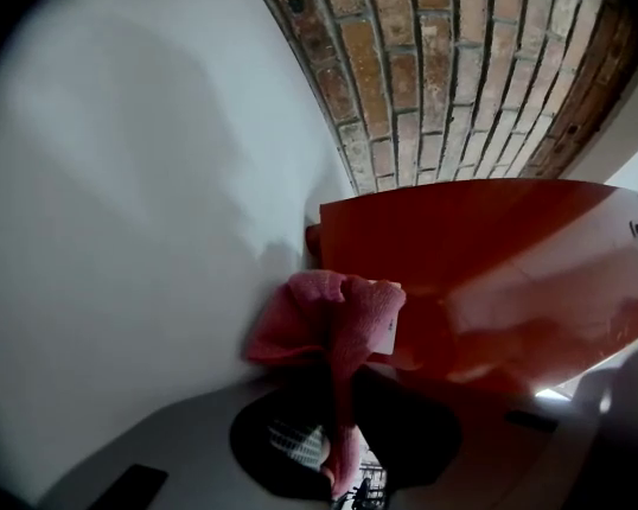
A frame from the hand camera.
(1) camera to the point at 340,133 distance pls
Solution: It's 33.4 centimeters away.
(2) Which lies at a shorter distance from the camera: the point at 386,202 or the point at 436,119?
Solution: The point at 386,202, by the look of it.
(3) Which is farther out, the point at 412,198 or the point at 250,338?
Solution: That would be the point at 412,198.
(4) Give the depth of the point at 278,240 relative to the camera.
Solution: Approximately 13.5 centimeters.
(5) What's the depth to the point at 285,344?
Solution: 10.2 centimeters from the camera.
